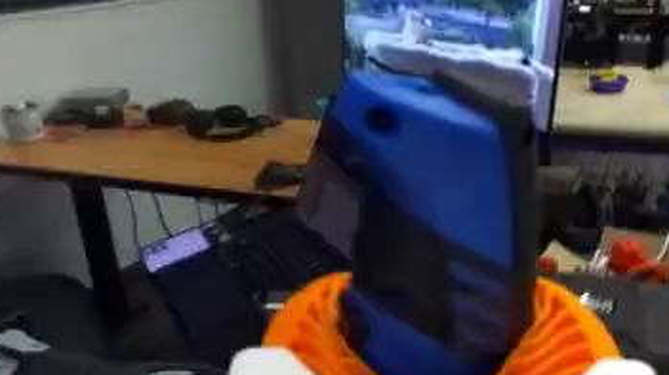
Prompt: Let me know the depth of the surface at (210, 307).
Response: The depth is 38.7 inches.

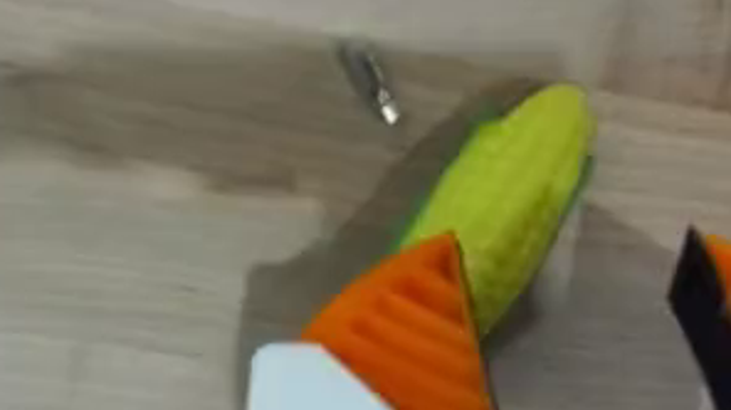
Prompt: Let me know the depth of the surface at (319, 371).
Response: The depth is 5.0 inches.

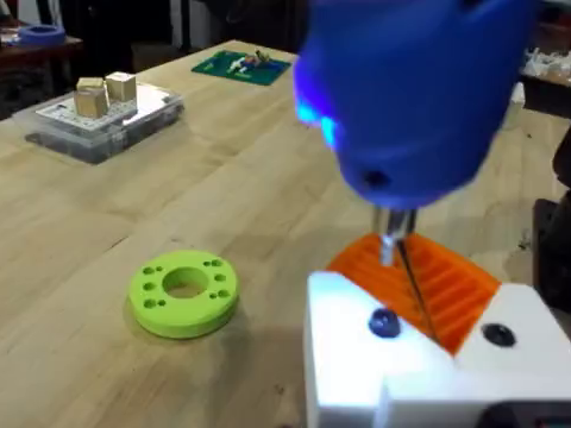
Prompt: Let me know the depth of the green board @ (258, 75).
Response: The depth is 33.9 inches.

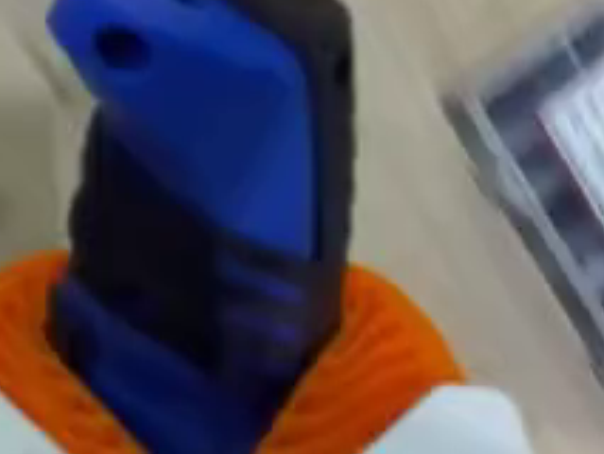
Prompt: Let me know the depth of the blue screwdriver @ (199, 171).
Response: The depth is 6.0 inches.

